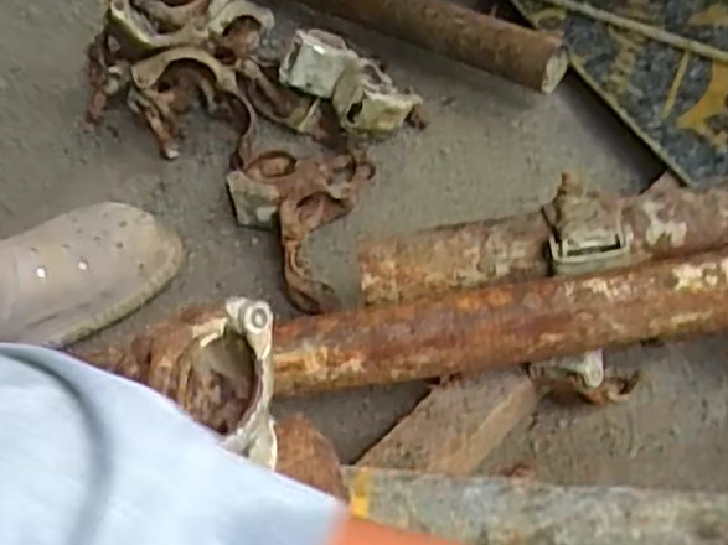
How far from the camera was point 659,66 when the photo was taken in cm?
73.0

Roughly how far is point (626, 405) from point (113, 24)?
1.702 ft

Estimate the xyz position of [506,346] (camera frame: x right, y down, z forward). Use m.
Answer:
(0.083, 0.043, 0.476)

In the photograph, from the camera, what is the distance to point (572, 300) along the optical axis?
0.471 m

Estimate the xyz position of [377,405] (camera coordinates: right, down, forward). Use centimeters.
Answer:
(1.0, 9.7, 59.8)

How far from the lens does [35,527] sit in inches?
8.18

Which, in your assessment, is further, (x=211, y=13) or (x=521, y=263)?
(x=211, y=13)

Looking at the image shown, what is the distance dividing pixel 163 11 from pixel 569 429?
51.5 centimetres

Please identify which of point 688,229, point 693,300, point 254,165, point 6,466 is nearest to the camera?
point 6,466

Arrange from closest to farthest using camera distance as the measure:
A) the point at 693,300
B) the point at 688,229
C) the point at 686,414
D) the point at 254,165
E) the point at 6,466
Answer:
the point at 6,466 → the point at 693,300 → the point at 688,229 → the point at 686,414 → the point at 254,165

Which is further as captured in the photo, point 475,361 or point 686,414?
point 686,414

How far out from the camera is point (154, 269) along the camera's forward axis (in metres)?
0.670

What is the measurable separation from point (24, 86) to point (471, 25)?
45.7cm

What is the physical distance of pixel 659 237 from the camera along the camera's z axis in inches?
19.86

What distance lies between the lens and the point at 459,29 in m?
0.768

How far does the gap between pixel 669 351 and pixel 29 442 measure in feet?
1.583

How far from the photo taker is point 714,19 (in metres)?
0.752

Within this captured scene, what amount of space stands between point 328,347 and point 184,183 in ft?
1.097

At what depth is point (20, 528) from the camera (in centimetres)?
20.7

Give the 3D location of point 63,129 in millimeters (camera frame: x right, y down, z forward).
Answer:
(-292, -140, 816)

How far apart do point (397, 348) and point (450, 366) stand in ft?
0.110

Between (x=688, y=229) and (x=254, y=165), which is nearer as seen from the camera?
(x=688, y=229)

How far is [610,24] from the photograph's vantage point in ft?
2.568
